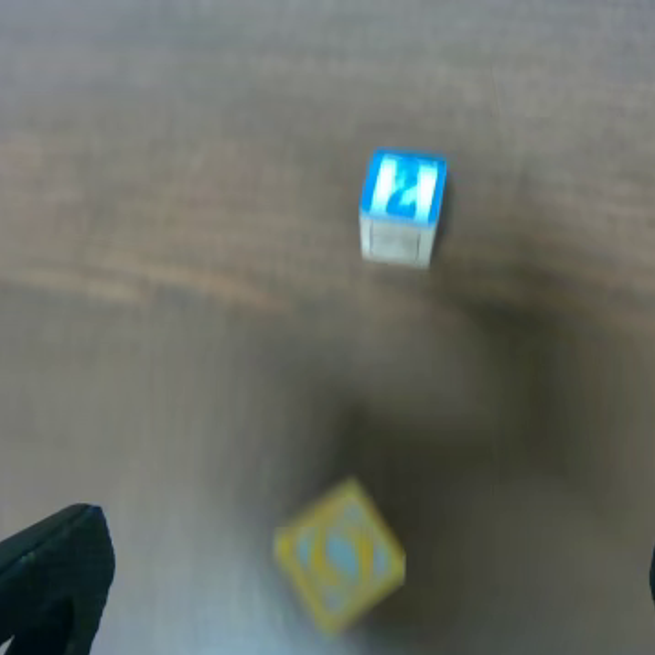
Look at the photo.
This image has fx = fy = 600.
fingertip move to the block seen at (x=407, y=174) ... Right by 1.2 cm / up by 2.6 cm / forward by 15.9 cm
